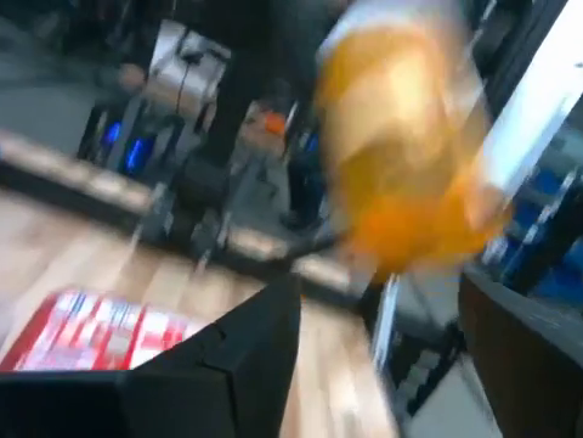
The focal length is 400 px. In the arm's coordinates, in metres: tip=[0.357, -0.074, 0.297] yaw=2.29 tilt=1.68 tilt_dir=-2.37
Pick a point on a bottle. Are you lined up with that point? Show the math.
Bottle: at (402, 145)
Spot straight below the gripper: (386, 291)
Error right in the picture ≈ -0.015 m (measured in the arm's xy plane; from this camera angle, the point appears right of the landing spot)
Error up in the picture ≈ 0.007 m
Picture right, in the arm's axes = (cos(yaw), sin(yaw)) = (cos(2.29), sin(2.29)) = (-0.659, 0.752)
Picture up, in the arm's axes = (-sin(yaw), cos(yaw)) = (-0.752, -0.659)
Move = error right × picture right + error up × picture up = -0.015 × (-0.659, 0.752) + 0.007 × (-0.752, -0.659) = (0.005, -0.016) m
Target = tip + move = (0.357, -0.074) + (0.005, -0.016) = (0.362, -0.090) m
Length of the move = √(0.005² + (-0.016)²) = 0.017 m
Lined up (within 0.02 m)? 0.017 < 0.02, so yes
